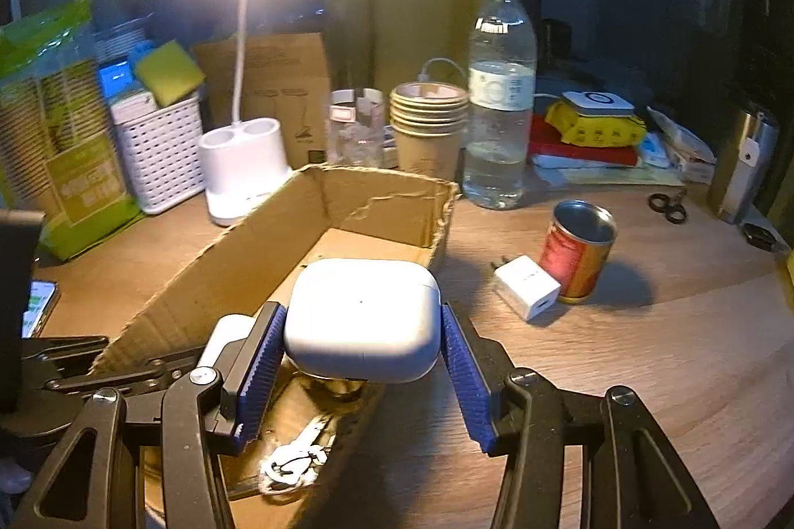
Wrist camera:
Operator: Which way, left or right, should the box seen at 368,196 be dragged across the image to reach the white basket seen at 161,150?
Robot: Left.
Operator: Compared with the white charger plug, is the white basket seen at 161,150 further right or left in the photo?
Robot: Left.
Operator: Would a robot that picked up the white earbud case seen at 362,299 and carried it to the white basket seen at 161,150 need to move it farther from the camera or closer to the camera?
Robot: Farther.
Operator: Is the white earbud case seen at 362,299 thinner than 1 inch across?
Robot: Nope.
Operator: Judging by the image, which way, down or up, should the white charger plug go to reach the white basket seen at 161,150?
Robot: Up.
